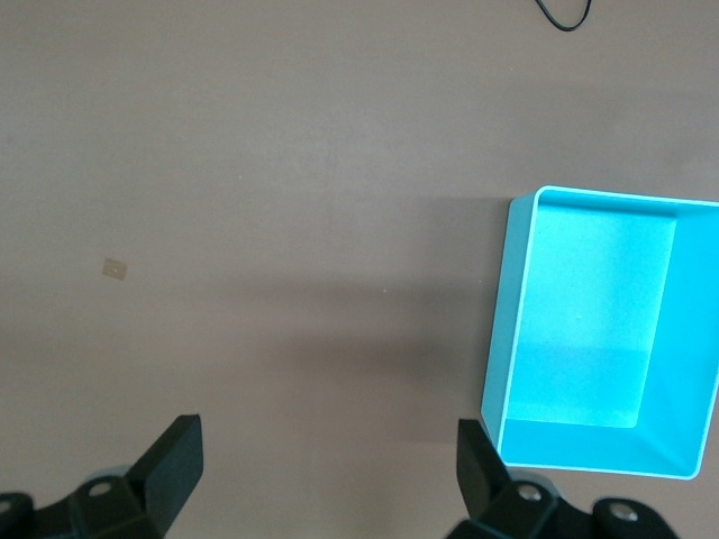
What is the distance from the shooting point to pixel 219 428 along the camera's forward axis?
1.939ft

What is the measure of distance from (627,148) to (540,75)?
0.14m

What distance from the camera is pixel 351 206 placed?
55.3 centimetres

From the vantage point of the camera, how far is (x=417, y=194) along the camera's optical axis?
552 millimetres

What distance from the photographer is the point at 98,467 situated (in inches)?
23.49

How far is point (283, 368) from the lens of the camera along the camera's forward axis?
22.85 inches

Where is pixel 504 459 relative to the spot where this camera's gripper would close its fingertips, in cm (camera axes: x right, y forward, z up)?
(17.7, 34.1, -16.1)

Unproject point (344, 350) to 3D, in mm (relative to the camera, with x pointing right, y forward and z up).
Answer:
(-24, 578, -106)

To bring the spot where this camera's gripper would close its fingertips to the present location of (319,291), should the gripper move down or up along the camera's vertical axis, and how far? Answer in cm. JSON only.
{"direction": "up", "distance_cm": 3.4}

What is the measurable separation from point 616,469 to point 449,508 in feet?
0.75

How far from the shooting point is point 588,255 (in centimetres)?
56.6

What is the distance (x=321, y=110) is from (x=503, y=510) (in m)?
0.51

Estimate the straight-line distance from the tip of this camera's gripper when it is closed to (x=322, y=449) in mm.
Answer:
474

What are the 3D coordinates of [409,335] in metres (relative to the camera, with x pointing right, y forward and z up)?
(0.062, 0.577, -0.085)

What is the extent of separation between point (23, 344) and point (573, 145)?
0.76 meters

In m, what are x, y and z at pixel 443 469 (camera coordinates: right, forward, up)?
(0.113, 0.604, -0.277)

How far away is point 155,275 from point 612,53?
2.103ft

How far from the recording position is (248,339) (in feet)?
1.89

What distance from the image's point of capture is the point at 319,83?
53.2 cm

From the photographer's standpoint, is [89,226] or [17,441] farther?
[17,441]

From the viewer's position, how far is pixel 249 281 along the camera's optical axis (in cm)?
56.4

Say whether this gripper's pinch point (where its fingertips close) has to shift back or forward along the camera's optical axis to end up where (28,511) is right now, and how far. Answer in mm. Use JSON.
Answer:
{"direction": "back", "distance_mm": 59}

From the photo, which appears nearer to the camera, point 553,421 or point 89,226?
point 89,226

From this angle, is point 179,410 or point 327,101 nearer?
point 327,101

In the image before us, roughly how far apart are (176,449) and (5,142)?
603mm
